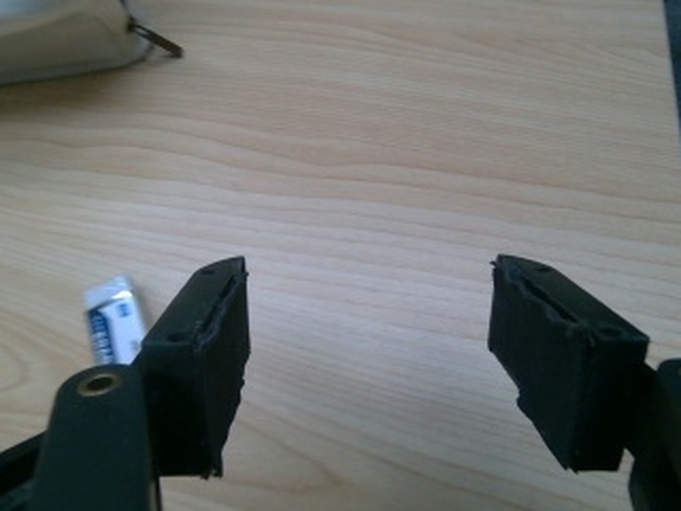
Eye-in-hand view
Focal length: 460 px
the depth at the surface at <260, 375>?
15.6 centimetres
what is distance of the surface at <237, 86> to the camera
24.8 centimetres
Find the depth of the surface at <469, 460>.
13.6 centimetres
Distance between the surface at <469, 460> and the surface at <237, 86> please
21.1 centimetres
